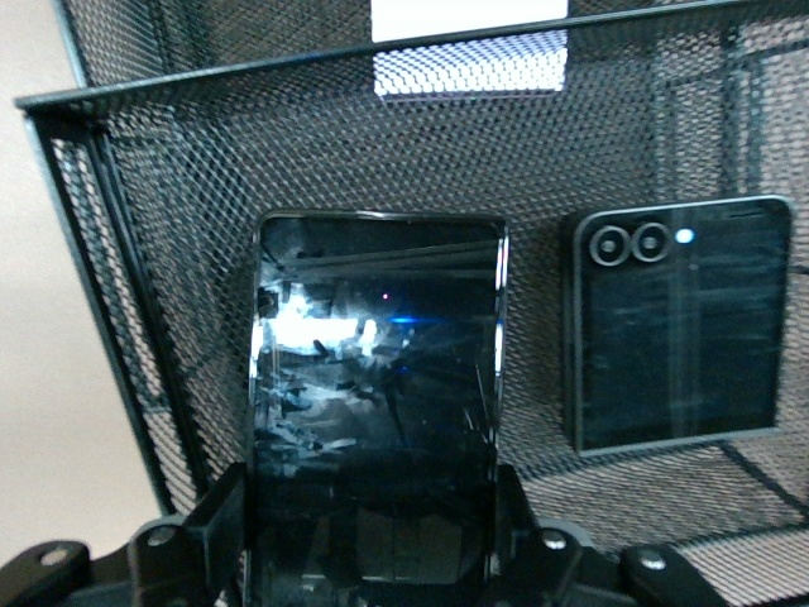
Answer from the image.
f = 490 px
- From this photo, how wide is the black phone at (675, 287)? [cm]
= 7.2
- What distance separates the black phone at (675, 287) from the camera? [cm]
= 15.4
